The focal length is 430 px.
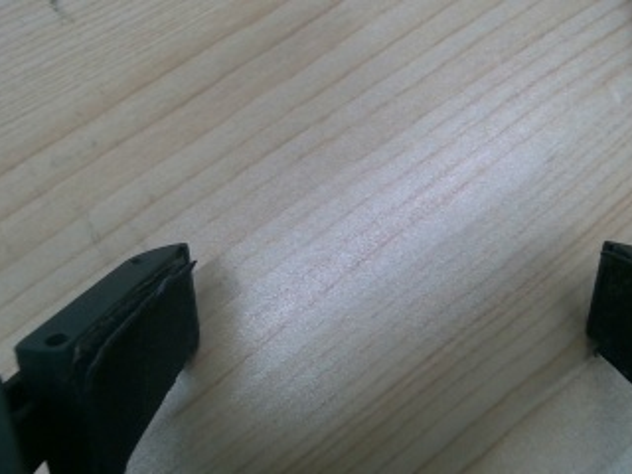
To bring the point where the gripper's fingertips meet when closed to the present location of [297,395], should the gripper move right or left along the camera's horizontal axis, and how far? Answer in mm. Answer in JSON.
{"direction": "left", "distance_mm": 22}

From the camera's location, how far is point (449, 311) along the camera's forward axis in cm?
9.9

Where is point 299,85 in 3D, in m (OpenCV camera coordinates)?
(-0.004, -0.041, 0.118)

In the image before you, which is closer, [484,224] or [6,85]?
[484,224]

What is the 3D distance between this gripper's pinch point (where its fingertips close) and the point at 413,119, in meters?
0.040

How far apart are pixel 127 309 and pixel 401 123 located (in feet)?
0.260

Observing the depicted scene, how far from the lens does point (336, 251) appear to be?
4.13 inches

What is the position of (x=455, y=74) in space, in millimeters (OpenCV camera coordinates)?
(39, -45, 115)

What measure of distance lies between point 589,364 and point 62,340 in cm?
10.4

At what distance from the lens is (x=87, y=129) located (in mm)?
120

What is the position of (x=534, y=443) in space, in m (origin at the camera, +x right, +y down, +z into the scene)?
(0.048, 0.045, 0.090)

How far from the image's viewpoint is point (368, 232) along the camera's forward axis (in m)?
0.106

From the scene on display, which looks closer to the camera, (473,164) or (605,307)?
(605,307)

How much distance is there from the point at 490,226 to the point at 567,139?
0.033 metres

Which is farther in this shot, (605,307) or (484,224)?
(484,224)

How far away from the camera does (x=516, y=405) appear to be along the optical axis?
0.303ft

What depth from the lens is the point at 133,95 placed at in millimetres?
121

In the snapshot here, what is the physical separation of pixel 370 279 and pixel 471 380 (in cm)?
3.2

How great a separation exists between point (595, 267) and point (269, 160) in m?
0.085

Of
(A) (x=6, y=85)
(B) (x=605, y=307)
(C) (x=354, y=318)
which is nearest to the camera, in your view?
(B) (x=605, y=307)

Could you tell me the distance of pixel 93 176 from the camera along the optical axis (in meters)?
0.116

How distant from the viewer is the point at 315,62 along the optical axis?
0.393 ft

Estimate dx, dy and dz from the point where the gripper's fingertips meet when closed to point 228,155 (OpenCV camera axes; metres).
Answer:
(-0.041, -0.029, 0.002)

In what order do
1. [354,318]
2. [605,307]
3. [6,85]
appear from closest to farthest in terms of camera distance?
[605,307]
[354,318]
[6,85]

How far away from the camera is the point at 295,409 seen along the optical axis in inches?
3.78

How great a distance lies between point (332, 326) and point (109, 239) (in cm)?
6.0

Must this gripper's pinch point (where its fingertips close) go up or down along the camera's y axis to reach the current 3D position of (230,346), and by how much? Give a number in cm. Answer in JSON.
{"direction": "down", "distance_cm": 1.8}
